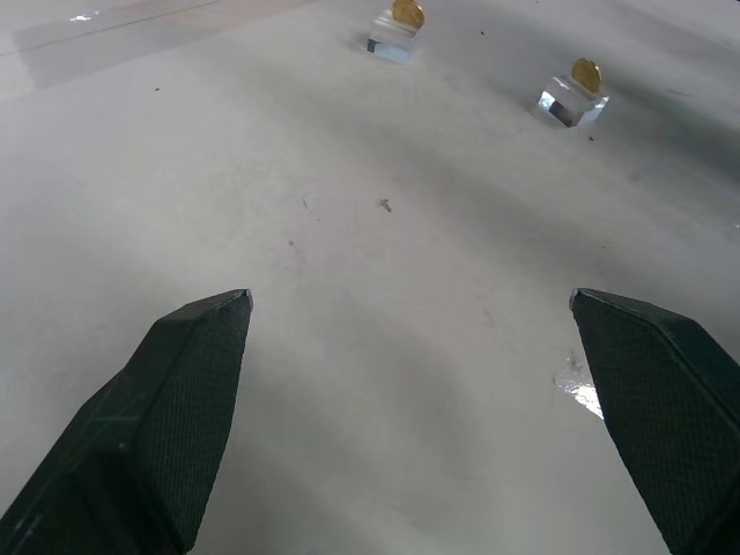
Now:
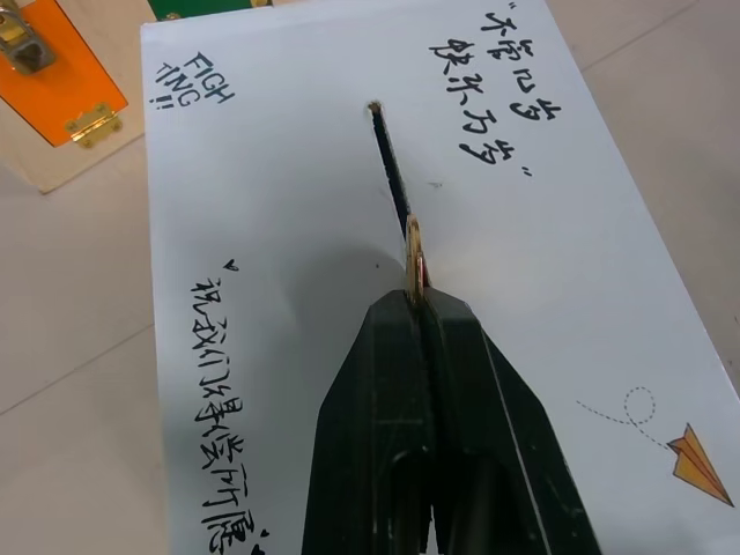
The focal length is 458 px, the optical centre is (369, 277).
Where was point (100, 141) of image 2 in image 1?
out of view
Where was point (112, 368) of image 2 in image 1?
out of view
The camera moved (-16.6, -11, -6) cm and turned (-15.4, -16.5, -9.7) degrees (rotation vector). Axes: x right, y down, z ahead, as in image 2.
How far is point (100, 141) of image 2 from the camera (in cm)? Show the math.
In image 1: out of view, so can't triangulate
Estimated depth ~ 26.9 cm
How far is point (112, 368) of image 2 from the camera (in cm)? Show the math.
In image 1: out of view, so can't triangulate
Estimated depth ~ 23.7 cm
